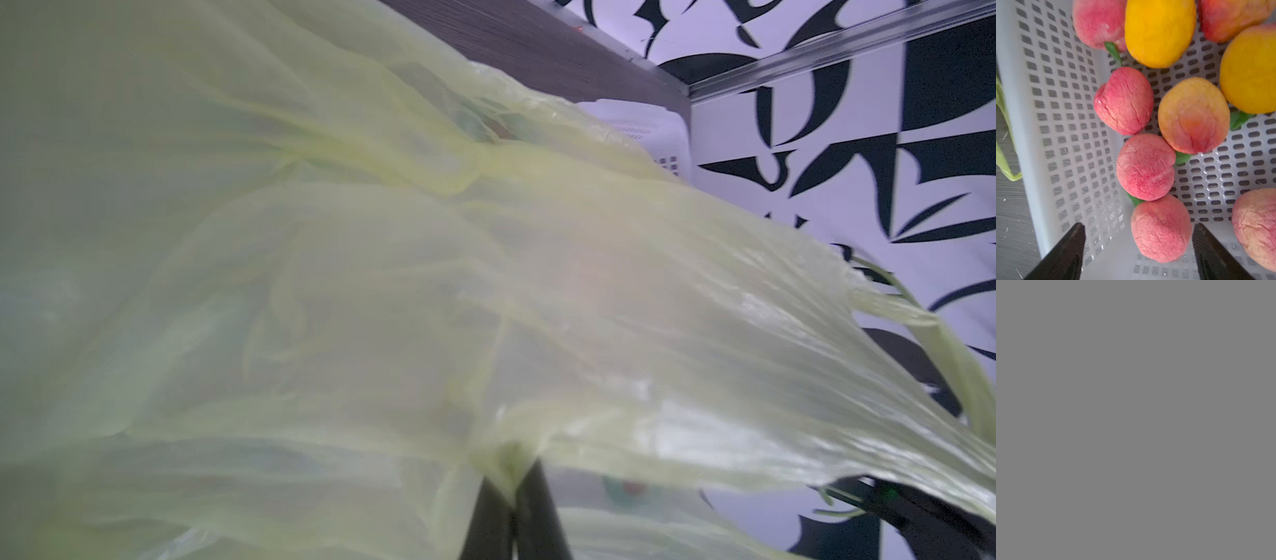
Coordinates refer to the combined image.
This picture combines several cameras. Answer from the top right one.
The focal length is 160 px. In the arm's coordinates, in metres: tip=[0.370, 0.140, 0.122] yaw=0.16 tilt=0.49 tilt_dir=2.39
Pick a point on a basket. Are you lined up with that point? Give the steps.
Basket: pixel (1063, 121)
Where the gripper would land: (1164, 192)
Error right in the image ~ -0.096 m
Error up in the image ~ 0.063 m
Image right, in the arm's axes = (cos(yaw), sin(yaw)) = (cos(0.16), sin(0.16)) = (0.987, 0.159)
Image up, in the arm's axes = (-sin(yaw), cos(yaw)) = (-0.159, 0.987)
Move = error right * image right + error up * image up = -0.096 * (0.987, 0.159) + 0.063 * (-0.159, 0.987) = (-0.105, 0.047) m
Goal = tip + move = (0.370, 0.140) + (-0.105, 0.047) = (0.265, 0.187) m
Length of the move = sqrt((-0.105)**2 + 0.047**2) = 0.115 m
Lined up (within 0.02 m)? 0.115 >= 0.02, so no
